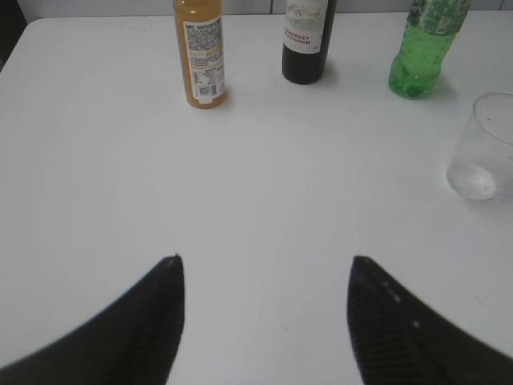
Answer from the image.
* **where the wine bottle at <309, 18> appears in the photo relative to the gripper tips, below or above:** above
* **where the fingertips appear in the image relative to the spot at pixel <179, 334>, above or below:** above
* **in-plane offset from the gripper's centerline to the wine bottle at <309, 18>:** right 5.4 centimeters / up 8.9 centimeters
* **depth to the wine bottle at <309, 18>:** 46.3 centimeters
